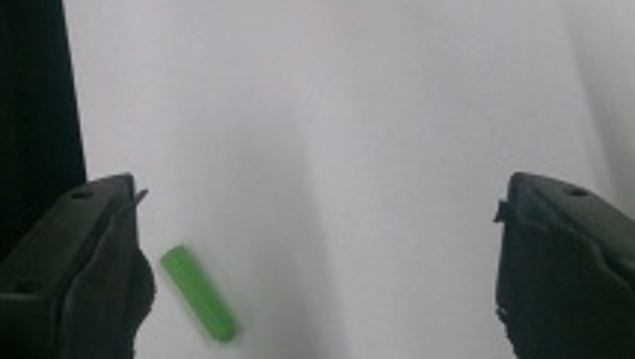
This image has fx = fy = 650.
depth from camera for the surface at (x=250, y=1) About 170 millimetres
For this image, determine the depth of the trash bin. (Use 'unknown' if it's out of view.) unknown
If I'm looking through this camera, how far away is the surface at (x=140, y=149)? About 162 millimetres
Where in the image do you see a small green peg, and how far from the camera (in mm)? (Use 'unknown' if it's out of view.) (x=197, y=295), 153 millimetres
